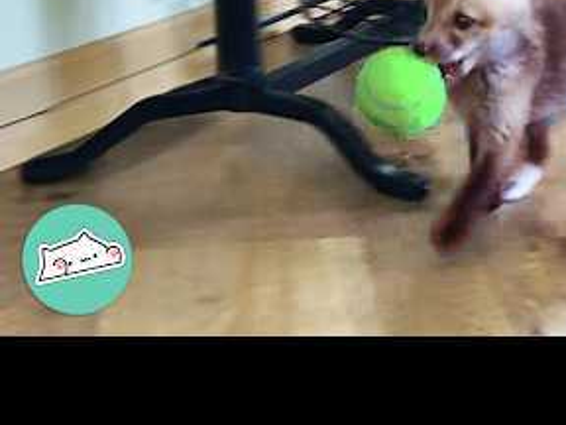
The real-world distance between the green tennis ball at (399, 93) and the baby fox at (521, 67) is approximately nine centimetres.
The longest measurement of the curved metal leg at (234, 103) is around thirty centimetres.
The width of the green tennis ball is seven centimetres.
